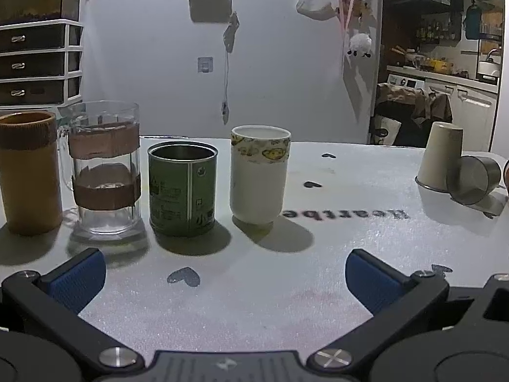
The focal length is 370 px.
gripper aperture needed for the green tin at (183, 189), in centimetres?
roughly 6.7 cm

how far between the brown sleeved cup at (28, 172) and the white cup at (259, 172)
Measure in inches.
approx 9.2 in

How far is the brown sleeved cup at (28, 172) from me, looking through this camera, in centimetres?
Depth: 32.2 cm.

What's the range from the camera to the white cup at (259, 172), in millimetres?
I'd estimate 367 mm.

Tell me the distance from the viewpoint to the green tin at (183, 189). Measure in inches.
The green tin at (183, 189) sits about 13.8 in away.

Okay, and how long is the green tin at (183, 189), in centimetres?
I'd guess 10.4 cm.

